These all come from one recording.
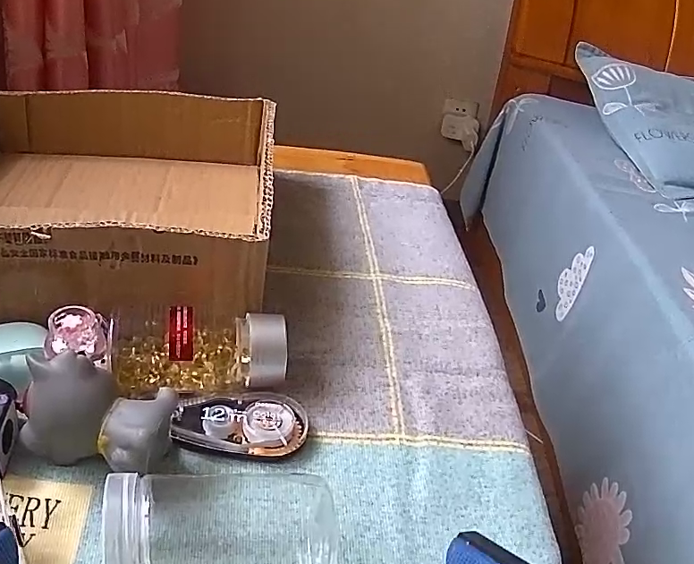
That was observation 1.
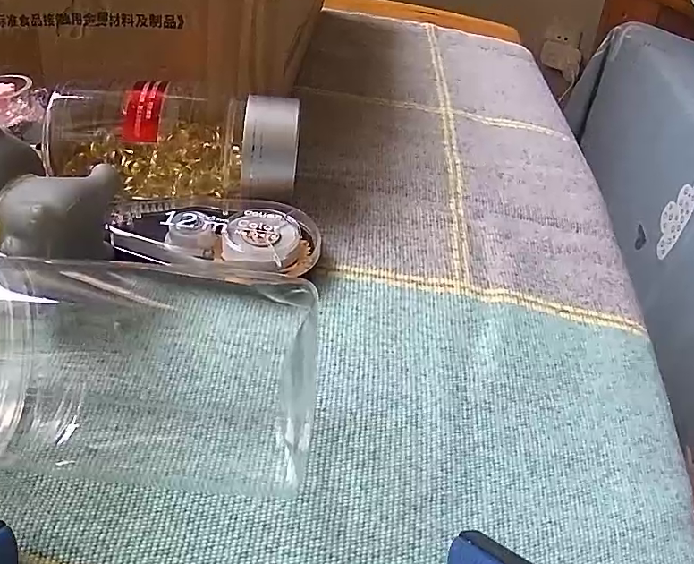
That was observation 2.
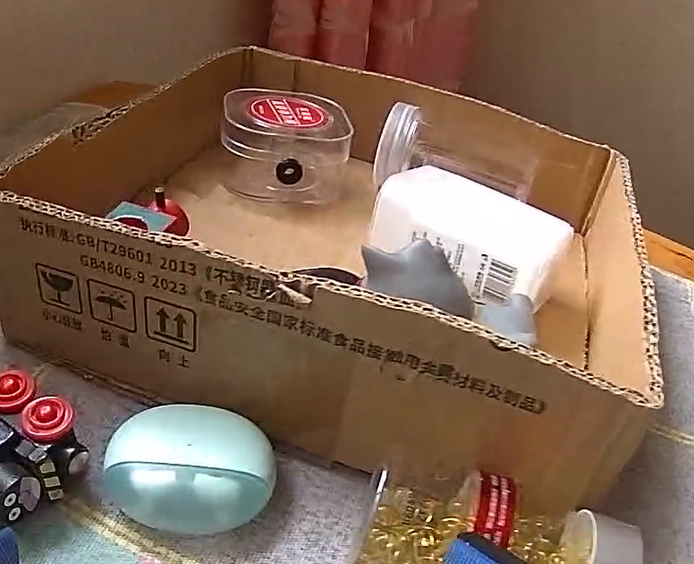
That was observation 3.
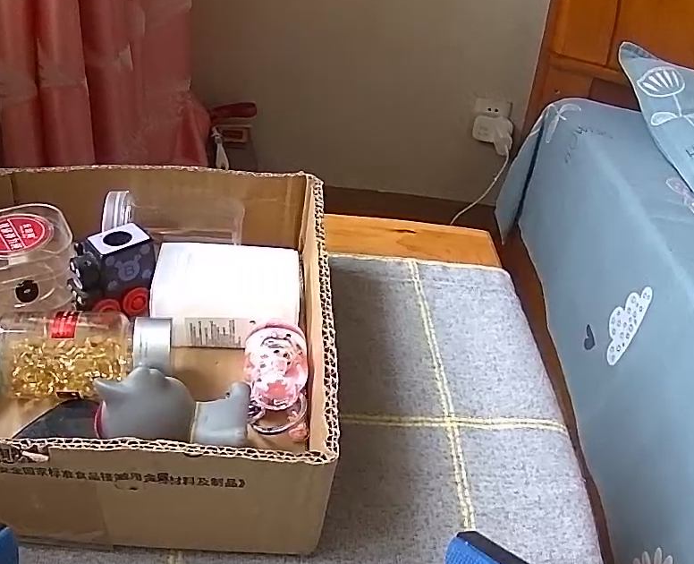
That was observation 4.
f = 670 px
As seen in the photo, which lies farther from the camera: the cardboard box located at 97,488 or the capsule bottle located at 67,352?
The capsule bottle
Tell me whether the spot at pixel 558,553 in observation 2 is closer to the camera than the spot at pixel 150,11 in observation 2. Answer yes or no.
Yes
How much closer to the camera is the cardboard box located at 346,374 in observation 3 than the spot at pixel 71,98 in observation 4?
521 mm
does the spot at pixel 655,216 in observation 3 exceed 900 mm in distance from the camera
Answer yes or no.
Yes
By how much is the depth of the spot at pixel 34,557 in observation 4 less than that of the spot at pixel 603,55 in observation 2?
948 mm
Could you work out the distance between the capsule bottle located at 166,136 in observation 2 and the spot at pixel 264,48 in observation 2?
56 mm
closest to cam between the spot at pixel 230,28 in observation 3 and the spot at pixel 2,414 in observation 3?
The spot at pixel 2,414 in observation 3
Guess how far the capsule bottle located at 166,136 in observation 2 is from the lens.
228 mm
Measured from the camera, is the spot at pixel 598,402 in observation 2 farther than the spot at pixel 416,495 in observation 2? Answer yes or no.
Yes
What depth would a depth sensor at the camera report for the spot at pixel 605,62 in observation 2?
1216 mm
